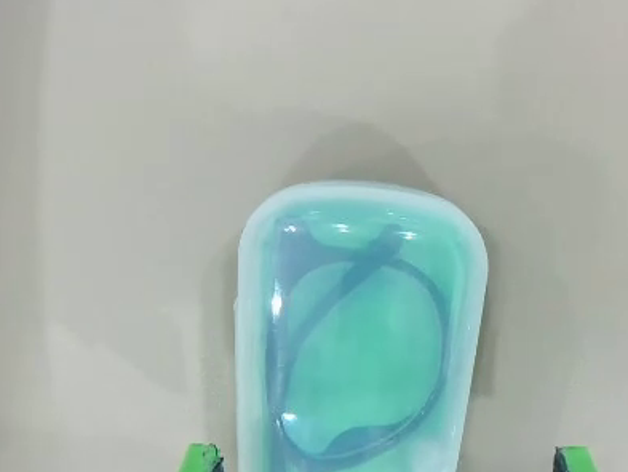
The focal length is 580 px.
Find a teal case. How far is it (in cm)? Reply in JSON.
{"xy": [360, 402], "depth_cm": 15.6}
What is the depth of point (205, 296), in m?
0.162
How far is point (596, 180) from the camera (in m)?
0.156
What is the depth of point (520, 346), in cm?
17.2
